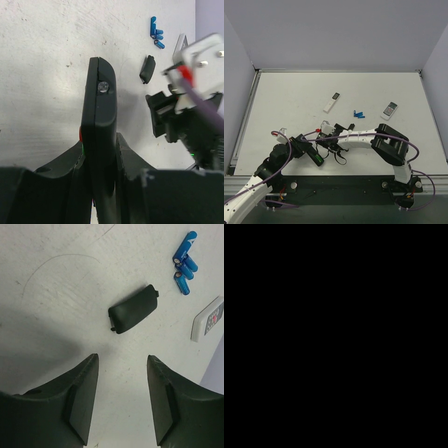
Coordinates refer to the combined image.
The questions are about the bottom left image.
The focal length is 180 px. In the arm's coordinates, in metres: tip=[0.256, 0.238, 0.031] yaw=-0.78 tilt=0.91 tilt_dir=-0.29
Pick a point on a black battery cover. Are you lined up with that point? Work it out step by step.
Black battery cover: at (132, 309)
Spot straight below the gripper: (99, 346)
Error right in the picture ≈ 0.031 m
Error up in the picture ≈ 0.030 m
Picture right, in the arm's axes = (cos(yaw), sin(yaw)) = (cos(-0.78), sin(-0.78)) = (0.711, -0.703)
Picture up, in the arm's axes = (-sin(yaw), cos(yaw)) = (0.703, 0.711)
Move = error right × picture right + error up × picture up = 0.031 × (0.711, -0.703) + 0.030 × (0.703, 0.711) = (0.043, 0.000) m
Target = tip + move = (0.256, 0.238) + (0.043, 0.000) = (0.299, 0.238) m
Distance to move = √(0.043² + 0.000²) = 0.043 m
Lined up (within 0.02 m)? 0.043 ≥ 0.02, so no
